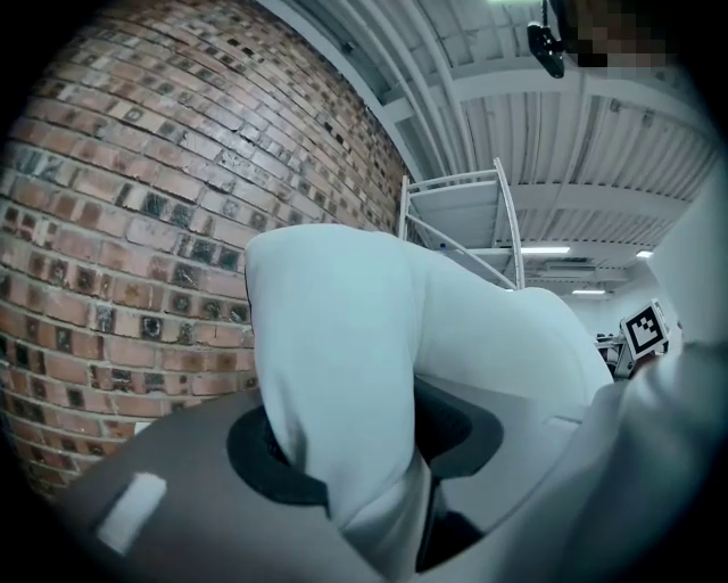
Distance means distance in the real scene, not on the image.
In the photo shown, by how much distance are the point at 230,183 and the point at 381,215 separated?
74.3 centimetres

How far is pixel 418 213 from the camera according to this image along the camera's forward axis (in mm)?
1156

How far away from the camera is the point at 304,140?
1.572 ft

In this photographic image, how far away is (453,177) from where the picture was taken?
0.819 meters

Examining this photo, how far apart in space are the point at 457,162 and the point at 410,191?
3.206 ft

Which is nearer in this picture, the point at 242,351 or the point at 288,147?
the point at 242,351

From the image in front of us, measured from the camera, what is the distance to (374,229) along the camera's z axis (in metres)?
0.852

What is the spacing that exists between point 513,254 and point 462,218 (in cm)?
60.1

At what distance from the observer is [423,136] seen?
3.844 ft

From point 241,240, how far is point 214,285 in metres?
0.125

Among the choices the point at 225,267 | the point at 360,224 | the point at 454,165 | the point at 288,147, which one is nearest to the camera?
the point at 225,267

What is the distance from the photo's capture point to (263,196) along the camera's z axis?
39.6 cm

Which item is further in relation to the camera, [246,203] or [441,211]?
[441,211]

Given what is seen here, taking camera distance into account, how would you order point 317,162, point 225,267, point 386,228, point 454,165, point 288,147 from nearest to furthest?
point 225,267
point 288,147
point 317,162
point 386,228
point 454,165

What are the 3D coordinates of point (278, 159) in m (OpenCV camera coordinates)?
(-0.259, -0.393, 0.416)

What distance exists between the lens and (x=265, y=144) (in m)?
0.374

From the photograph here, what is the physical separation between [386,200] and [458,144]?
1.134 m

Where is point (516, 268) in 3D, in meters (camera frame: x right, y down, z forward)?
(0.640, -0.089, 0.571)

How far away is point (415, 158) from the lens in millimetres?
1460

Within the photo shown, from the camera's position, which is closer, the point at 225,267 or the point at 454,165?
the point at 225,267

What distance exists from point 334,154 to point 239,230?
523 millimetres

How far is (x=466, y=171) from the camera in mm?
1445

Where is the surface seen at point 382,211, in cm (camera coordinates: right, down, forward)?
(10.9, -44.2, 91.4)
